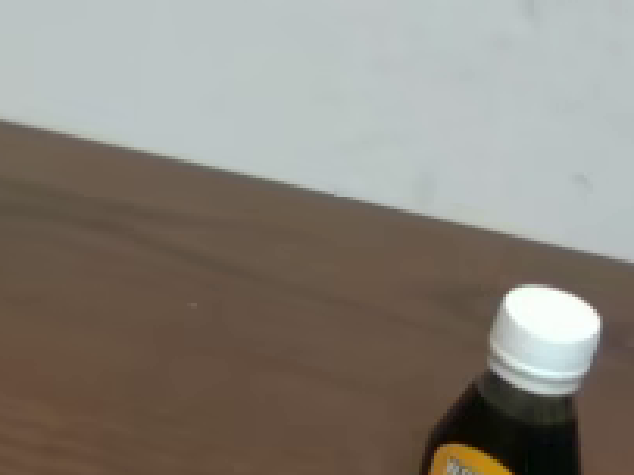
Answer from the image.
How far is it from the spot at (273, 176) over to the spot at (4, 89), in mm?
180 millimeters
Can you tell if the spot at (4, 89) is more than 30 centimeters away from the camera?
Yes
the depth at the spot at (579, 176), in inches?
23.5 inches
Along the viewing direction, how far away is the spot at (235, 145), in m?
0.639 meters
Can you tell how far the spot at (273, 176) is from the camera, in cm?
64.1 centimeters
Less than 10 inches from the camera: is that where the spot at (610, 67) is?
No
